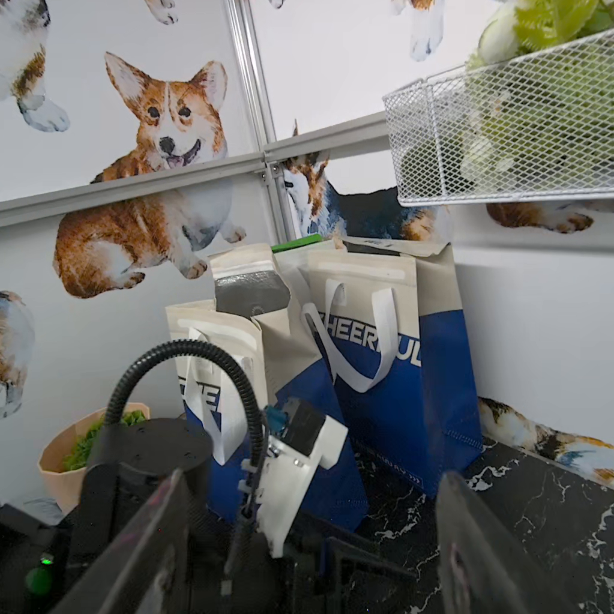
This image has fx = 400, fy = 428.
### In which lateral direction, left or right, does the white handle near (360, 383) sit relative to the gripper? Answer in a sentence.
In this image, the white handle near (360, 383) sits on the gripper's right.

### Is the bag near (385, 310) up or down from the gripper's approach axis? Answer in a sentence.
For pointing at the bag near (385, 310), the required vertical shift in the end effector's frame is down.

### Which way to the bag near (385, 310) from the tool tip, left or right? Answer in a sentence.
To grasp the bag near (385, 310), the jaws have to slide right.

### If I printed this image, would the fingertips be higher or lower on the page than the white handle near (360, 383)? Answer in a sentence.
In the image, the fingertips appear lower than the white handle near (360, 383).

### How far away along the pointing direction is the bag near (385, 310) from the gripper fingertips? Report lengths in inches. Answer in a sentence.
The bag near (385, 310) lies ahead of the gripper tips, along the gripper axis, by 12.7 inches.

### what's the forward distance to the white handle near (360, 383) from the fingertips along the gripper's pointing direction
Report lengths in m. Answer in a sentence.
Along the tool axis, the white handle near (360, 383) sits beyond the tool tip by 0.330 metres.

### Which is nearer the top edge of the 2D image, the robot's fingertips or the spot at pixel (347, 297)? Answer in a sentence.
The spot at pixel (347, 297) is nearer the top of the 2D image than the robot's fingertips.

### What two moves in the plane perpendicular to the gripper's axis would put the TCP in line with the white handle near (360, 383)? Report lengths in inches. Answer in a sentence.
To line the gripper up with the white handle near (360, 383) in its own frame, it should move 2.2 inches to the right and 10.4 inches down.

